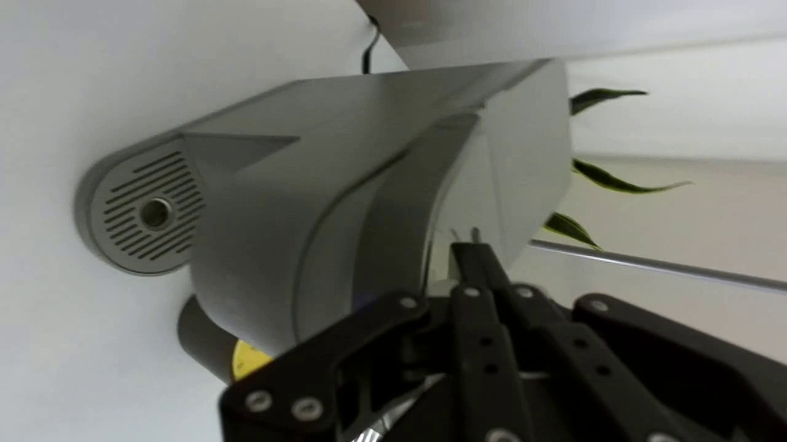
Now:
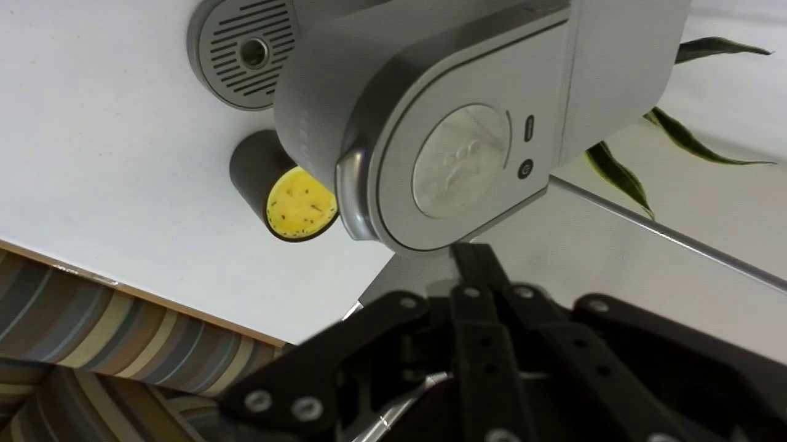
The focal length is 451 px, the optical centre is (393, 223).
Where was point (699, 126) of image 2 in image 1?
[599, 148]
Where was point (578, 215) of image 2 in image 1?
[526, 257]
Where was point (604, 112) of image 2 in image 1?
[542, 188]
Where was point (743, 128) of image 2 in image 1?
[635, 141]
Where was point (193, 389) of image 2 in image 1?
out of view
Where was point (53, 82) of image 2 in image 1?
out of view
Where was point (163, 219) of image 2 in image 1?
[115, 421]
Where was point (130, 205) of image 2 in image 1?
[71, 421]
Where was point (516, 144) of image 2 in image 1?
hidden
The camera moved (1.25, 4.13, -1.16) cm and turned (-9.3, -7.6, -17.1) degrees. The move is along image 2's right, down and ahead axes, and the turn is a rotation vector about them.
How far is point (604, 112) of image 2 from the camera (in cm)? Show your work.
In image 1: (542, 188)
Lens distortion: small
Without the rotation = (542, 188) rotated by (9.3, 7.6, 17.1) degrees = (630, 168)
Parallax in y = 168 - 112 = 56 px
Pixels from centre = 168 - 223 = -55 px
Depth = (focal length * move down - pixels from centre * move ahead) / parallax = (451 * 4.13 - (-55) * (-1.16)) / 56 = (1862.63 - 63.8) / 56 = 1798.83 / 56 = 32.1 cm
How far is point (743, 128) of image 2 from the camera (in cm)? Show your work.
In image 1: (635, 141)
Lens distortion: small
Without the rotation = (635, 141) rotated by (9.3, 7.6, 17.1) degrees = (755, 148)
Parallax in y = 148 - 128 = 20 px
Pixels from centre = 148 - 223 = -75 px
Depth = (focal length * move down - pixels from centre * move ahead) / parallax = (451 * 4.13 - (-75) * (-1.16)) / 20 = (1862.63 - 87) / 20 = 1775.63 / 20 = 88.8 cm
